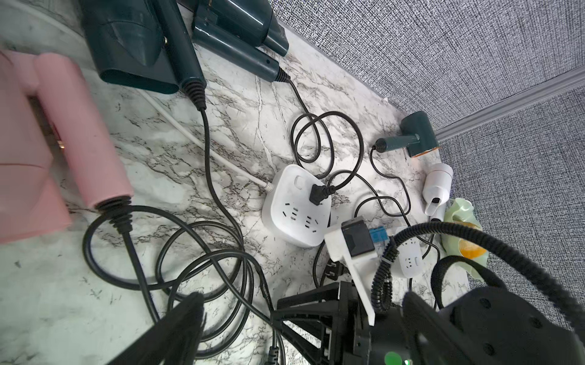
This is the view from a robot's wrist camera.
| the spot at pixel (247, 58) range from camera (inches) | 11.7 |
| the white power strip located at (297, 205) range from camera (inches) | 11.0 |
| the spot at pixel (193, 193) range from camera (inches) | 9.1 |
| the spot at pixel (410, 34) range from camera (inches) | 18.9 |
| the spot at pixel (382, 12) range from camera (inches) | 17.1 |
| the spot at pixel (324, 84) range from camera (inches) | 17.2 |
